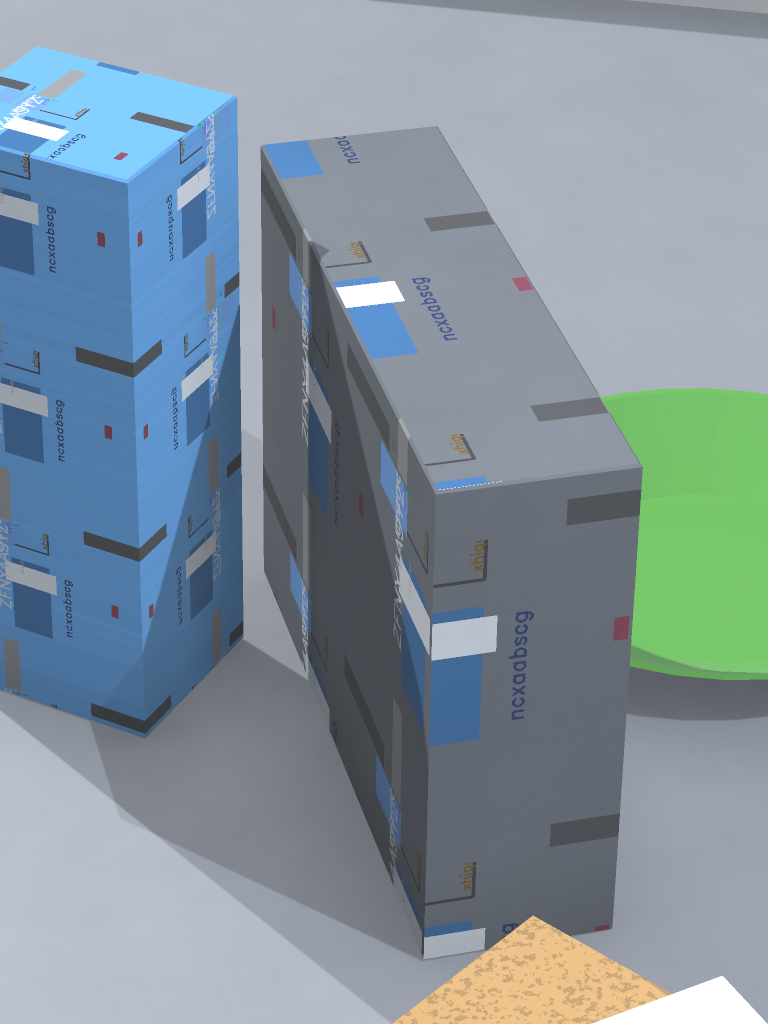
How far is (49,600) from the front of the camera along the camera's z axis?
3.529 ft

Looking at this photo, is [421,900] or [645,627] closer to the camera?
[421,900]

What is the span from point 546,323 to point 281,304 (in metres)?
0.124

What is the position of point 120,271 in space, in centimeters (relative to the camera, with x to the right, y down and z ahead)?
(-7.8, -7.1, 99.3)

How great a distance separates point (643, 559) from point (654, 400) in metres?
0.077

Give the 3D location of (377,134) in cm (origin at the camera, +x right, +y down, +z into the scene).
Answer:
(-0.2, -12.1, 108.2)

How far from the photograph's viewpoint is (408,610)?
0.957 m

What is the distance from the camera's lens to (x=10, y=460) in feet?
3.455

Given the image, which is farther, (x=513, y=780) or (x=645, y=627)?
(x=645, y=627)

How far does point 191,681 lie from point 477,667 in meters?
0.186

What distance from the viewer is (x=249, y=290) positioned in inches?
52.43

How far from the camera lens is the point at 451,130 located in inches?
57.09

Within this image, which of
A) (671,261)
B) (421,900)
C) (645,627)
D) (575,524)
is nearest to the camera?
(575,524)

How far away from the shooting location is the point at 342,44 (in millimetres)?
1520

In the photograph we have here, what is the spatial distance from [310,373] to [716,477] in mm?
218

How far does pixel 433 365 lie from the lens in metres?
0.962

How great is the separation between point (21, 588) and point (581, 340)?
30.9cm

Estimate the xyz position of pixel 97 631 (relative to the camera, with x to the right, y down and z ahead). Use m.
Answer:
(-0.091, 0.038, 1.072)

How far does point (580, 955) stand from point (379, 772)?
0.404 feet

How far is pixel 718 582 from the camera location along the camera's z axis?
3.802ft

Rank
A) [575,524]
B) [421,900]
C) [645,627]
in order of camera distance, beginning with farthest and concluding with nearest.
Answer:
[645,627], [421,900], [575,524]

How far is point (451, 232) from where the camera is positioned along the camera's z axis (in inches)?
40.49

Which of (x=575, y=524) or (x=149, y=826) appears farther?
(x=149, y=826)
